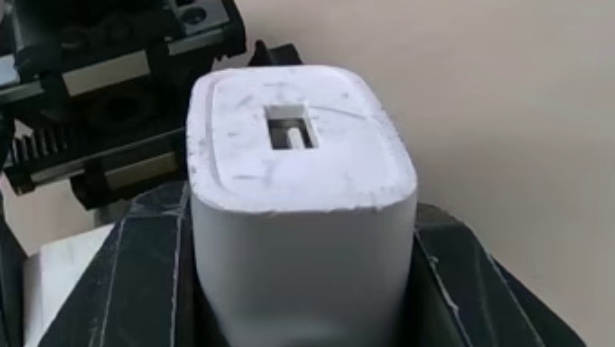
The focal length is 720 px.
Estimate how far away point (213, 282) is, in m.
0.07
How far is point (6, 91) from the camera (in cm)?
14.5
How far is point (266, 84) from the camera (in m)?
0.09
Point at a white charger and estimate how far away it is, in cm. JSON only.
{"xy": [302, 179], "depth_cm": 6.8}
